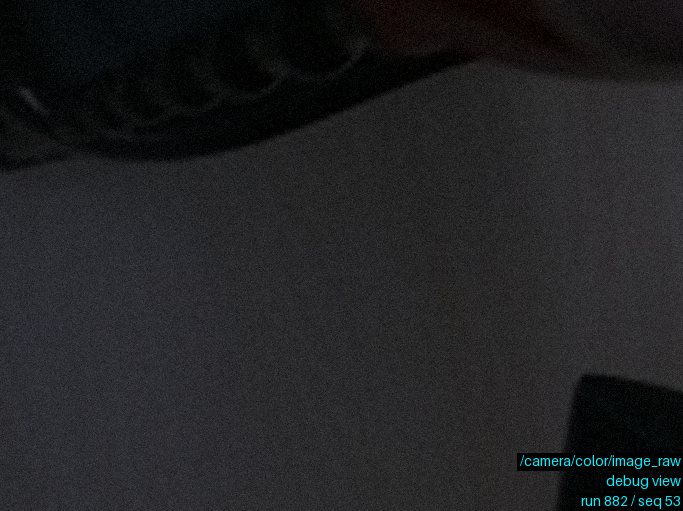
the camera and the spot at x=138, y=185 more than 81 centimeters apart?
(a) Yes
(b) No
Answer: (b) No
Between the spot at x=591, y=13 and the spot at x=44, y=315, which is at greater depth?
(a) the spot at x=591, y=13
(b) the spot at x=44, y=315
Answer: (b) the spot at x=44, y=315
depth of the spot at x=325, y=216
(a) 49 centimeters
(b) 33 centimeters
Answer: (a) 49 centimeters
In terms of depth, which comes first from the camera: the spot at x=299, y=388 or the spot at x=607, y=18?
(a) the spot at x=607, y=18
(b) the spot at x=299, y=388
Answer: (a) the spot at x=607, y=18
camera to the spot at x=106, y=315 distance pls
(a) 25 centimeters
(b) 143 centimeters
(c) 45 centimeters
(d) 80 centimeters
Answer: (c) 45 centimeters
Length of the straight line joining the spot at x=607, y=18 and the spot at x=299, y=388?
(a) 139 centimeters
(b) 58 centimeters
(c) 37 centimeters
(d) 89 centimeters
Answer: (c) 37 centimeters
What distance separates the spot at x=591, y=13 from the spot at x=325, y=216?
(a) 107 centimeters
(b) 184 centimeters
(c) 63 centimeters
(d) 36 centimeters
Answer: (d) 36 centimeters
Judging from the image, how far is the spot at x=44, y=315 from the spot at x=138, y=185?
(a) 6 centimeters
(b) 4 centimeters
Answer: (a) 6 centimeters
